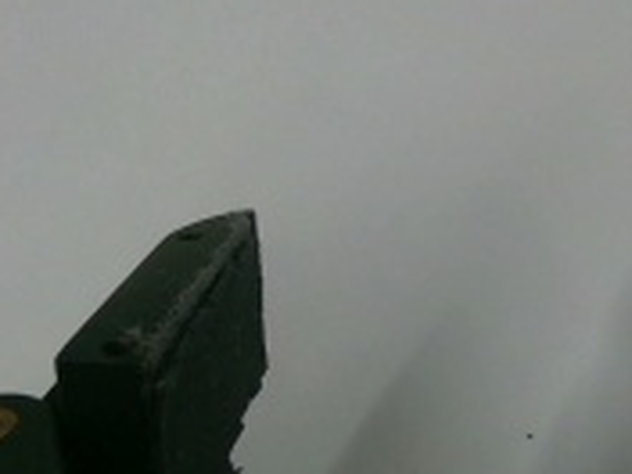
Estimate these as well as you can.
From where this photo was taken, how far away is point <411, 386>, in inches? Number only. 5
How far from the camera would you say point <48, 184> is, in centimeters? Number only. 17
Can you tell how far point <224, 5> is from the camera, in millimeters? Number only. 195
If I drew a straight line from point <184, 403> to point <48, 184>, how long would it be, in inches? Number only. 4
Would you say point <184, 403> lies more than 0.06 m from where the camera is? yes
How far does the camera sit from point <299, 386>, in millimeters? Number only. 138
